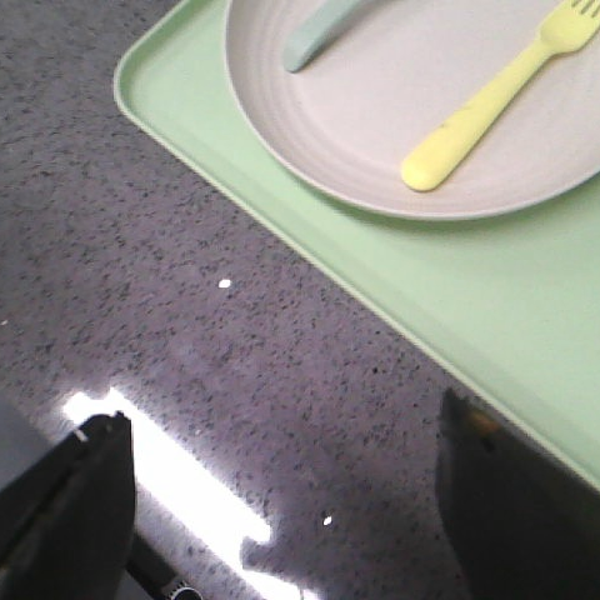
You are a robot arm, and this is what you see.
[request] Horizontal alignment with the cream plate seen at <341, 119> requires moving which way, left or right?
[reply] Right for the cream plate seen at <341, 119>.
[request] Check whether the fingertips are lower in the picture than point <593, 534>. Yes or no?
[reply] No.
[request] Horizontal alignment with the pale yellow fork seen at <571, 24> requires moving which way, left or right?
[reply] Right for the pale yellow fork seen at <571, 24>.
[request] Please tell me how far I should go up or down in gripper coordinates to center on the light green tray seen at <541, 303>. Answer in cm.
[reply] The gripper should go 4 centimeters down.
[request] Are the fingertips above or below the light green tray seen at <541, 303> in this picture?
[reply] In the picture, the fingertips are below the light green tray seen at <541, 303>.
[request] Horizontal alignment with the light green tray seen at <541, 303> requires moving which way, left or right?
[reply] Right for the light green tray seen at <541, 303>.
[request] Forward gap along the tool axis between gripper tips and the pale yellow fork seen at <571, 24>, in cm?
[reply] 27 centimeters forward.
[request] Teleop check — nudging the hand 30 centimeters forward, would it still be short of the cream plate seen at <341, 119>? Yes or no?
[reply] No
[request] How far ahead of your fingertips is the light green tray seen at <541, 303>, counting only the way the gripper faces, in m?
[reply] 0.17 meters or so.
